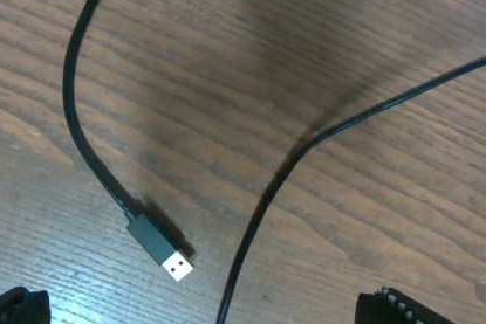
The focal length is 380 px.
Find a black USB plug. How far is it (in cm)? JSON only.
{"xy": [145, 229], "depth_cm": 19.8}
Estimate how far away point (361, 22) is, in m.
0.22
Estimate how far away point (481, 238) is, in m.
0.22
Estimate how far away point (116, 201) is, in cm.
20.4
